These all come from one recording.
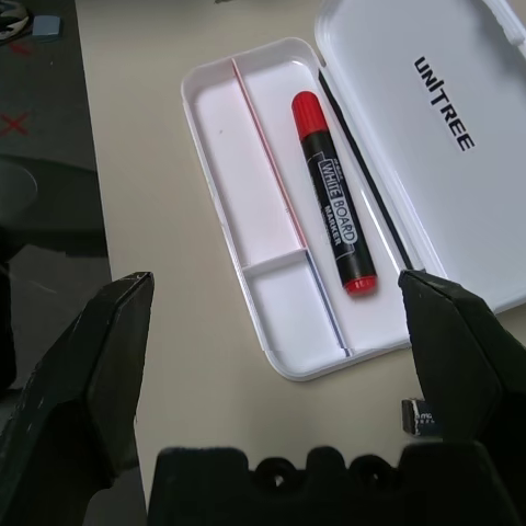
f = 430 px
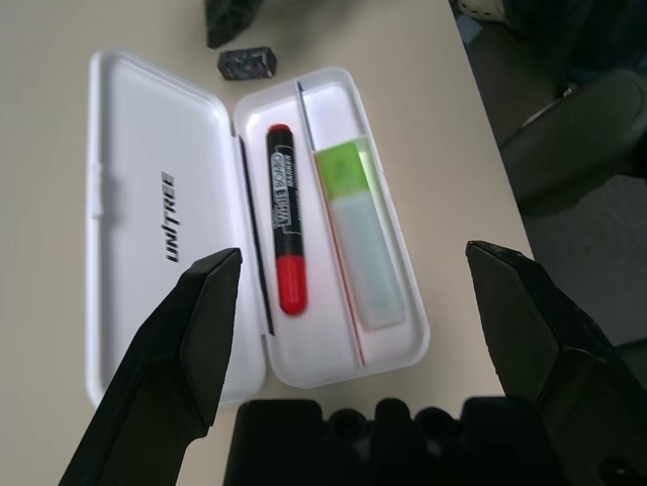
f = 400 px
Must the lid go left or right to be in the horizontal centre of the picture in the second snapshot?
right
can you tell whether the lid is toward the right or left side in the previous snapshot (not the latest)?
right
